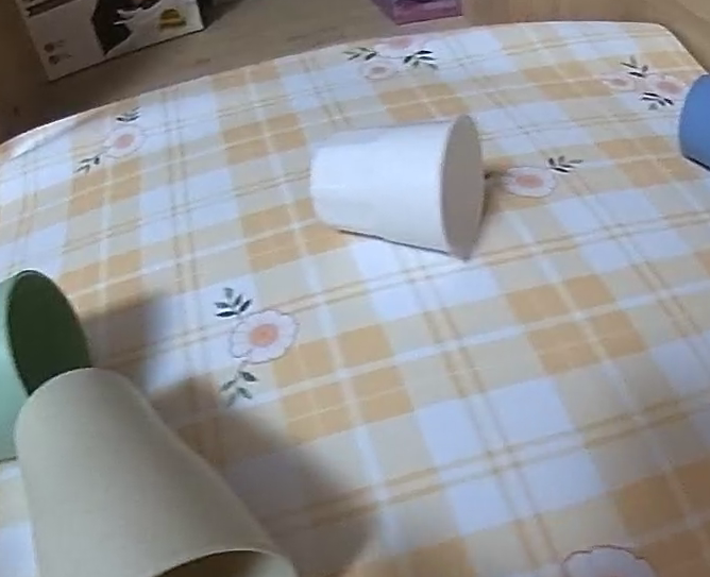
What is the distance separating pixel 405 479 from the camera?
229 millimetres

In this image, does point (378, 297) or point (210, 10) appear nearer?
point (378, 297)

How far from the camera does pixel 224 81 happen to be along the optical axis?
0.477 metres

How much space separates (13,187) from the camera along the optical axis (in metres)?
0.420

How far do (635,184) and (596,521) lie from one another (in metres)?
0.208

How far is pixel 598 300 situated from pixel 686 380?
5.5 centimetres

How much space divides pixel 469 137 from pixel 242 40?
386mm

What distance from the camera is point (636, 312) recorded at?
10.84 inches

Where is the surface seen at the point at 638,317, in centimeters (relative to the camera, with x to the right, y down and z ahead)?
(12.5, 0.8, 27.4)

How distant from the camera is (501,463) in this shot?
230mm

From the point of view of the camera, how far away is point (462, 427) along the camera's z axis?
24.3cm

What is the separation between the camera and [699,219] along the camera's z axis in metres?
0.319

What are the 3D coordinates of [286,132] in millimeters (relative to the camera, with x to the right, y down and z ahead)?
(-43, -102, 415)

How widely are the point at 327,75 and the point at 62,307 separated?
0.277 m

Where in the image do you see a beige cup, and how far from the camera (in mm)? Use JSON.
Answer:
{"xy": [136, 518], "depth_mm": 157}

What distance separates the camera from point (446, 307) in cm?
28.8

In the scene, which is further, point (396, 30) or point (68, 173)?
point (396, 30)
